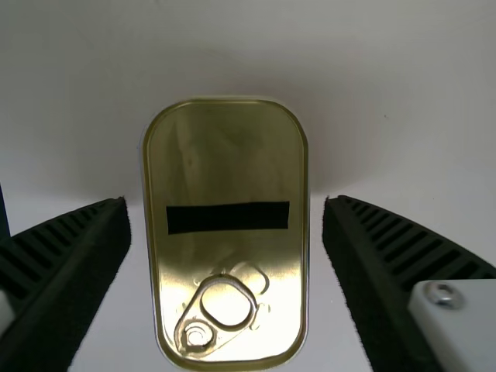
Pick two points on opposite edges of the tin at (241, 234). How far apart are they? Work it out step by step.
True span ≈ 5.8 cm
Edges: (147, 236), (308, 233)
Span in pixels = sqrt((308 - 147)^2 + (236 - 233)^2) = 161 px
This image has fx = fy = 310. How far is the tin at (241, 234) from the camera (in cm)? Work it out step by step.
Depth = focal length * true span / span in pixels = 310 * 5.8 / 161 = 11.2 cm
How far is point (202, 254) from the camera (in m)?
0.11
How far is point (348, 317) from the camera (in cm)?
16.9
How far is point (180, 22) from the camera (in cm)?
13.9
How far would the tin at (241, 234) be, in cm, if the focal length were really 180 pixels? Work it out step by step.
Depth = focal length * true span / span in pixels = 180 * 5.8 / 161 = 6.5 cm
